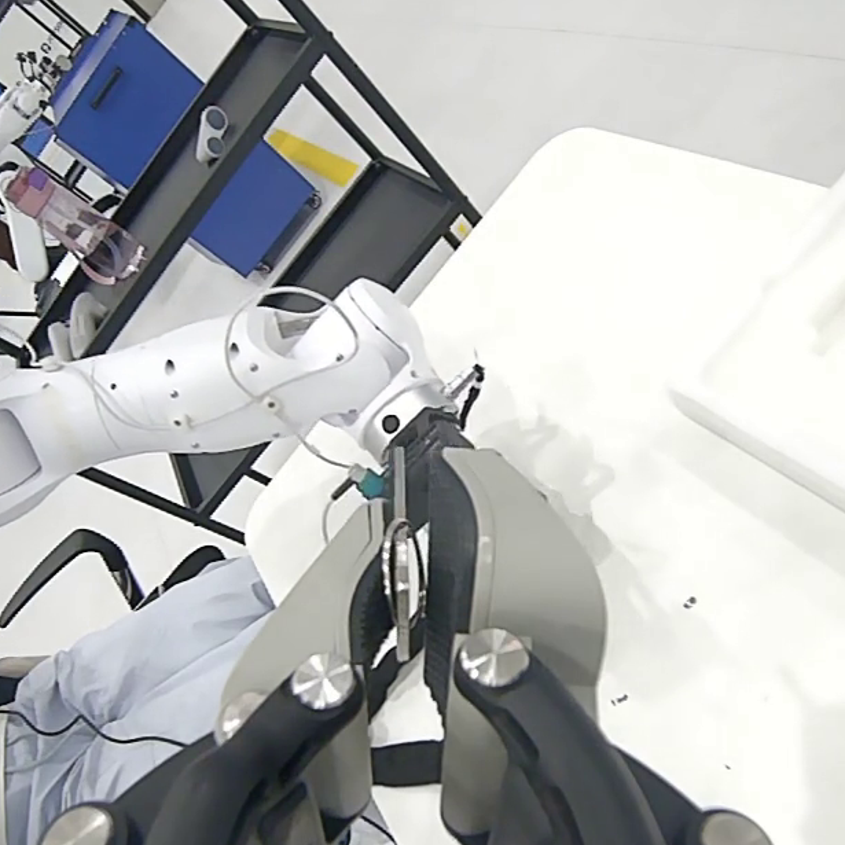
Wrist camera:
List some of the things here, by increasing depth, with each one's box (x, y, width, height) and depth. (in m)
clear plastic bottle: [3, 165, 141, 121]; 1.069 m
blue cabinet: [52, 12, 261, 263]; 1.840 m

